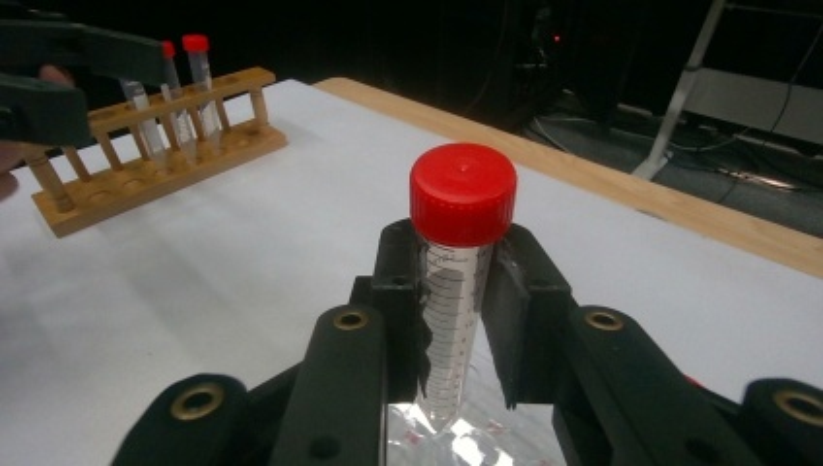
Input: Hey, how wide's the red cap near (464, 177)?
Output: 0.7 in
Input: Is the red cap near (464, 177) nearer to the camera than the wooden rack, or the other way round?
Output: the red cap
